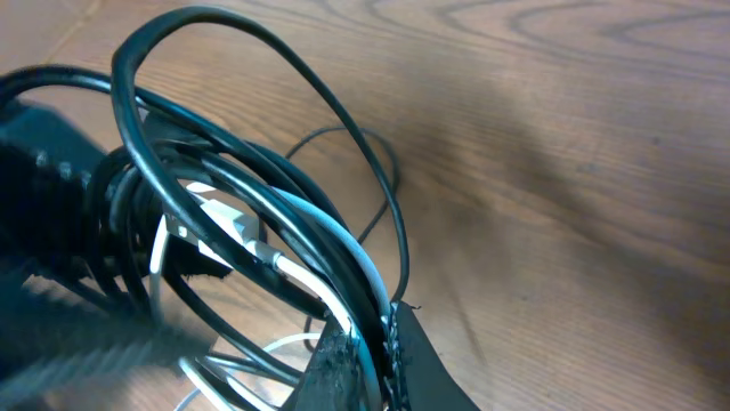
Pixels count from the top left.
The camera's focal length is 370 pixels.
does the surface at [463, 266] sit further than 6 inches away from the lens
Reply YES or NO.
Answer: YES
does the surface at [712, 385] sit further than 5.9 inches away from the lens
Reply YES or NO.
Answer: YES
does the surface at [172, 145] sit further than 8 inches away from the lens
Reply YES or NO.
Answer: NO
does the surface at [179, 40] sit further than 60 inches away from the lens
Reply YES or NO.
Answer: NO
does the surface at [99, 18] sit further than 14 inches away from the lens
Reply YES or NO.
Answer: YES
